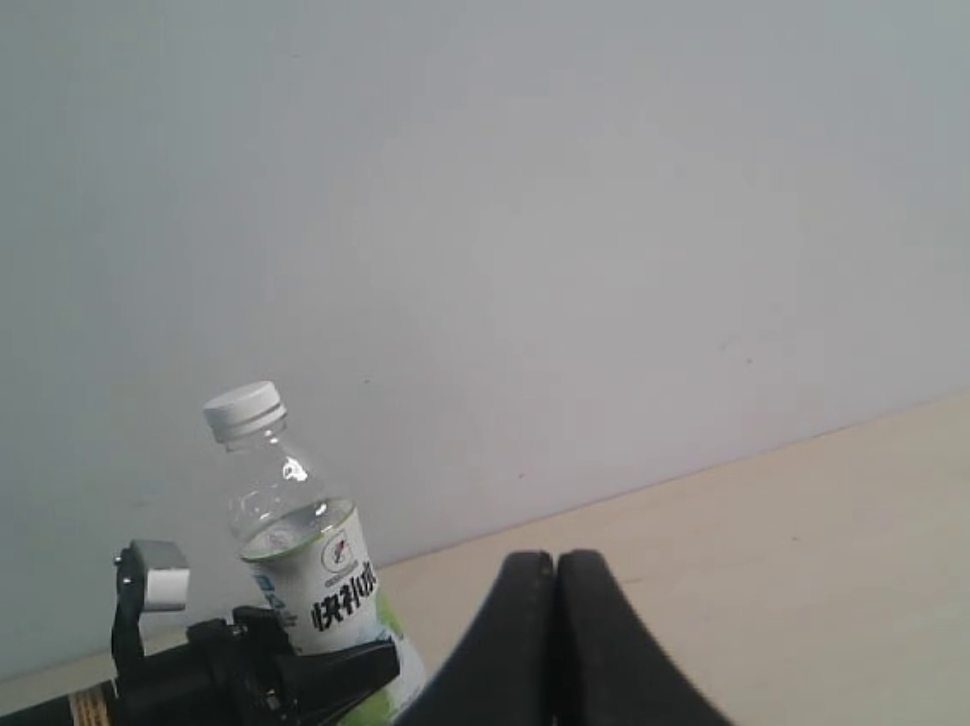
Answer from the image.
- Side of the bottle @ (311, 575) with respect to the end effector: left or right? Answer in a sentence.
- Relative to the gripper, the bottle @ (311, 575) is on the left.
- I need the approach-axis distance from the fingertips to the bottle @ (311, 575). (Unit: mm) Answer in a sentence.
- Looking down the gripper's axis, the fingertips are behind the bottle @ (311, 575) by 300 mm.
